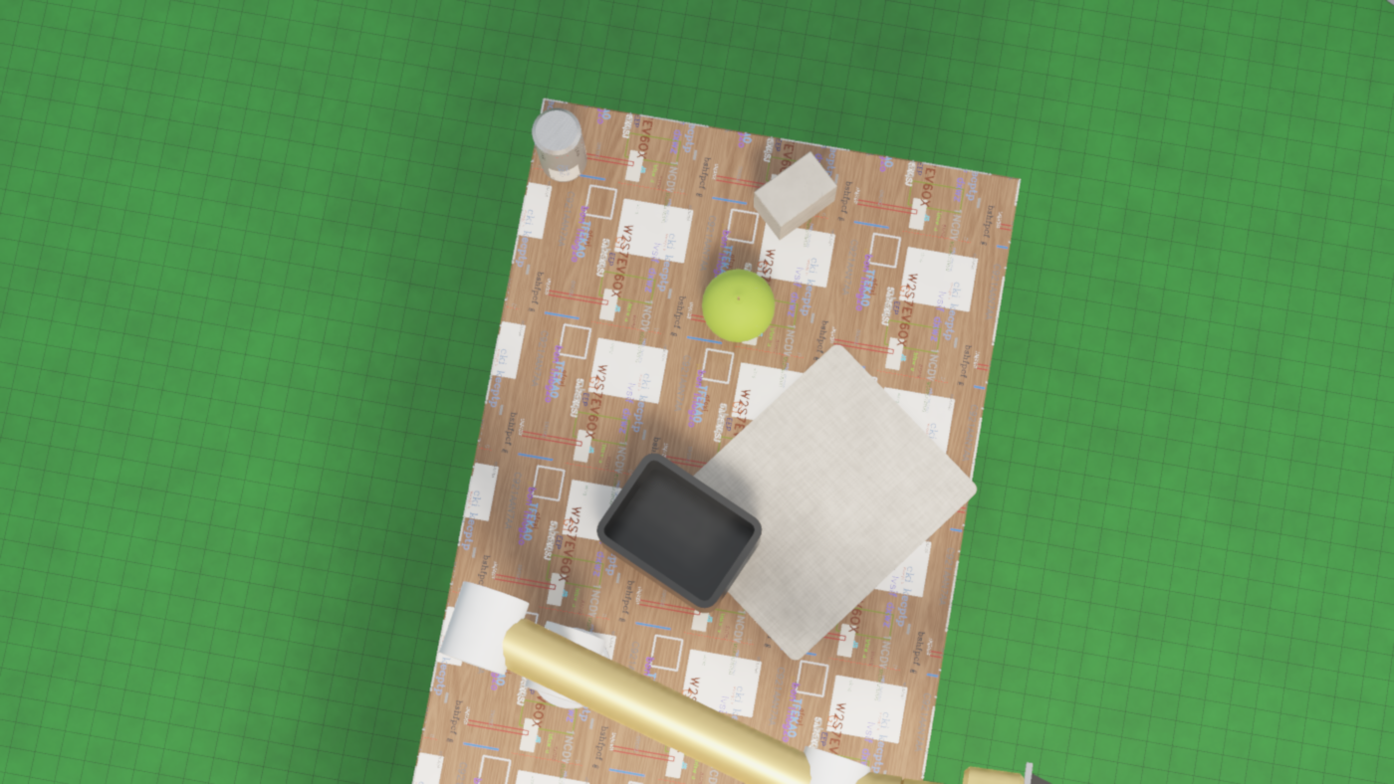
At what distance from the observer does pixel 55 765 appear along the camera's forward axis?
360.4cm

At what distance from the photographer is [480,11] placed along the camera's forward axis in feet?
12.338

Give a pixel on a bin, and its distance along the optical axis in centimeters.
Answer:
(679,532), 291.2 centimeters

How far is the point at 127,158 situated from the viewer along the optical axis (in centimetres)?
373.4

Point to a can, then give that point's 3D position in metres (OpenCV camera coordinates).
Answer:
(560, 144), at (-0.149, -0.268, 2.850)

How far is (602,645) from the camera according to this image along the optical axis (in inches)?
109.32

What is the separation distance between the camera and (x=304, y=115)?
374.0 centimetres

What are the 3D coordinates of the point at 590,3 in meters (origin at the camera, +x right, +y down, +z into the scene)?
(-0.152, -0.557, 3.760)

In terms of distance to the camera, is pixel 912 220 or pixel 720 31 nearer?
pixel 912 220

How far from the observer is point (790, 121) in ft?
12.238

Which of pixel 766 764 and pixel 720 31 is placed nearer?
pixel 766 764

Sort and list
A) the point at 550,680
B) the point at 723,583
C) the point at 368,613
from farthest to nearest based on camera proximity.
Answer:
the point at 368,613 → the point at 723,583 → the point at 550,680

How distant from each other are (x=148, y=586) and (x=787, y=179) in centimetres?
124.0

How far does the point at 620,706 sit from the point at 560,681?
2.48 inches

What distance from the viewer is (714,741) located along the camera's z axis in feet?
8.238

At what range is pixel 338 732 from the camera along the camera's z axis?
360.6 cm

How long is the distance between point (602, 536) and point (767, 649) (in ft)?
0.751

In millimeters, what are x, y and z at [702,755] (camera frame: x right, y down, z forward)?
(5, 349, 2518)

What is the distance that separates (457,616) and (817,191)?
68.7 centimetres
